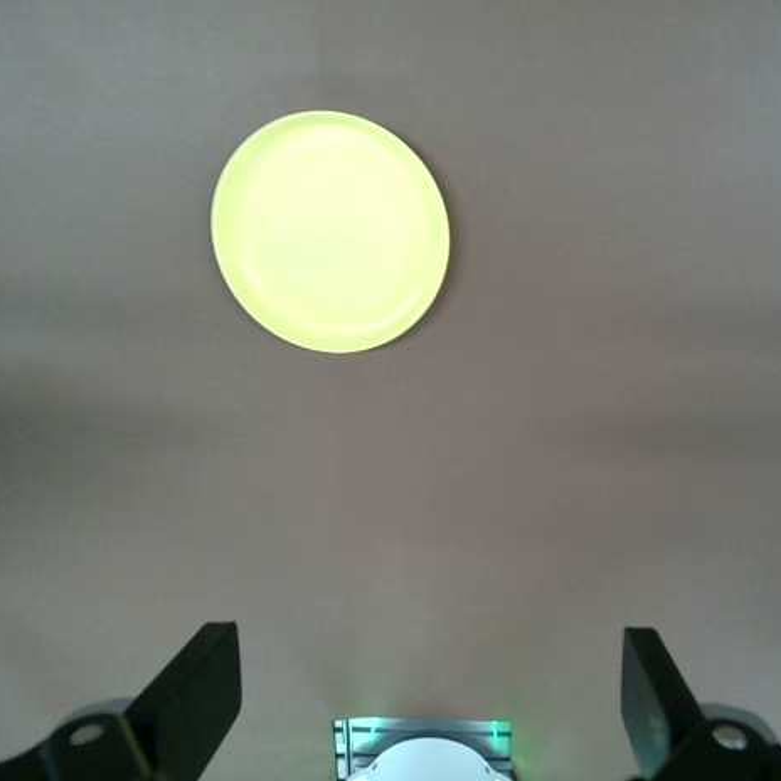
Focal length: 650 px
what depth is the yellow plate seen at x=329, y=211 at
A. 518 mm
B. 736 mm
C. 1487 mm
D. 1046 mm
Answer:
A
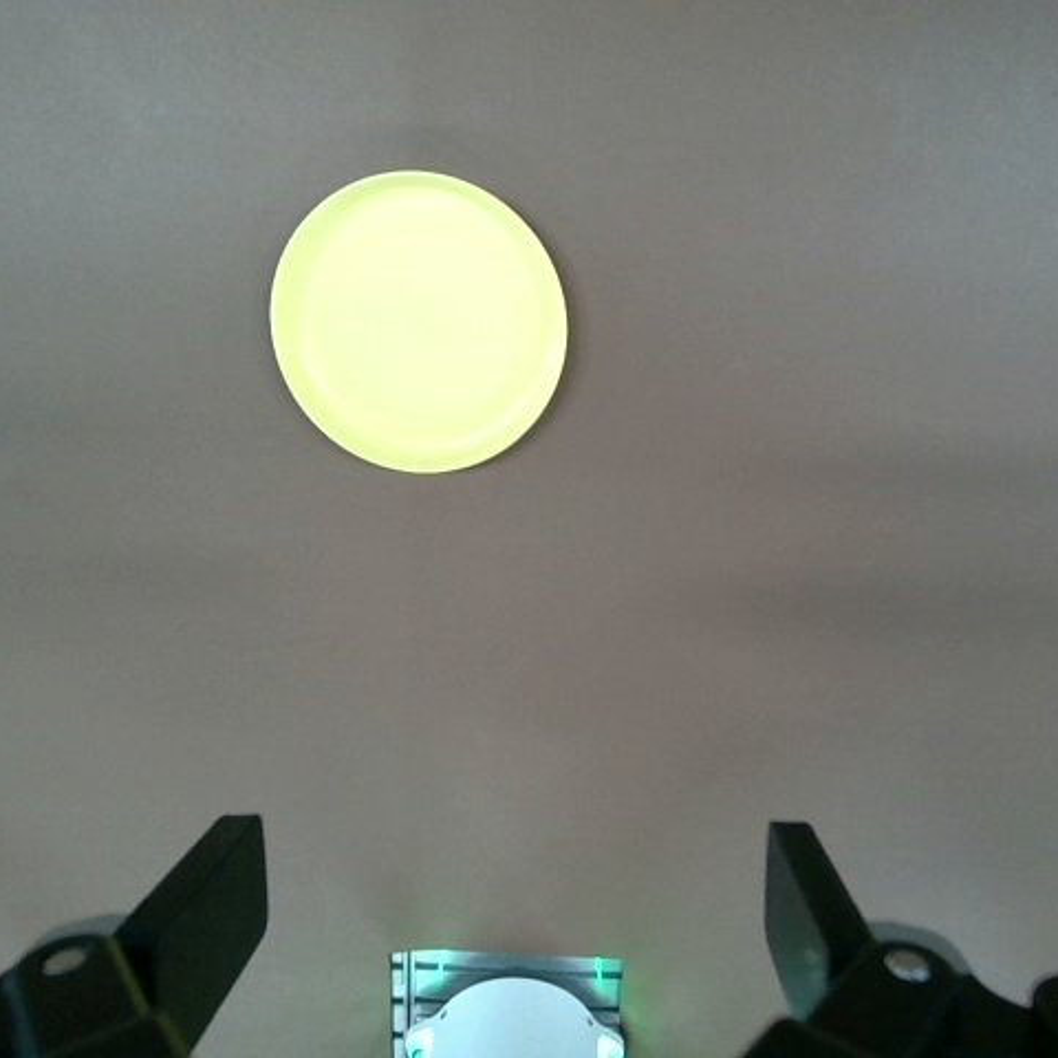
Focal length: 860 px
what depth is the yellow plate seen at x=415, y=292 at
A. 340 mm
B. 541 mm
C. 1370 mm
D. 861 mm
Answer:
B
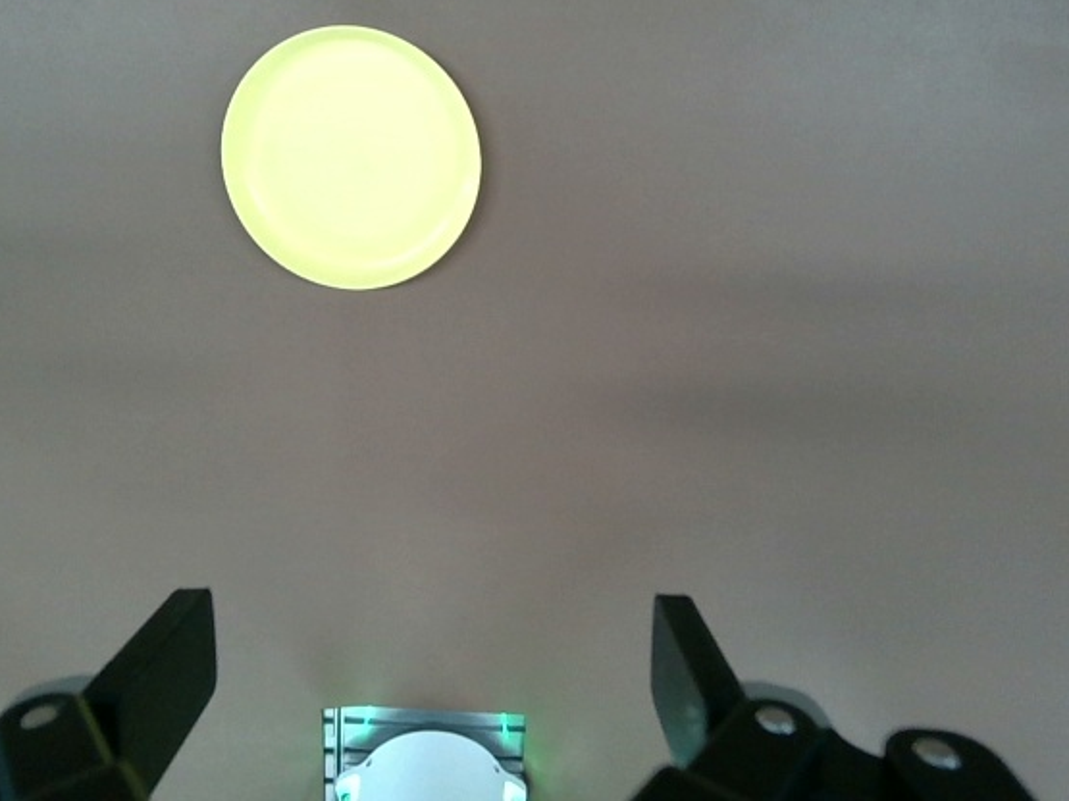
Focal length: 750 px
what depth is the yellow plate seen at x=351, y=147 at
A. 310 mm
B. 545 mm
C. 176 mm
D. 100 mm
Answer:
B
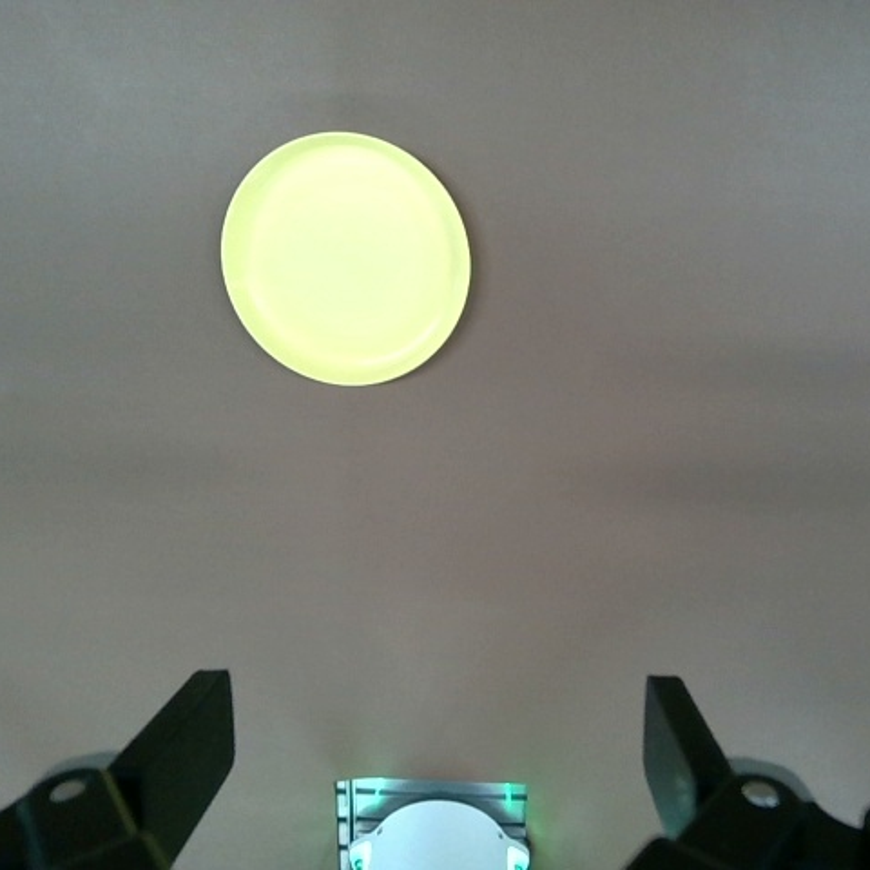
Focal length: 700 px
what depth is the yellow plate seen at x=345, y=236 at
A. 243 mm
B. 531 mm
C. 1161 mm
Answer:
B
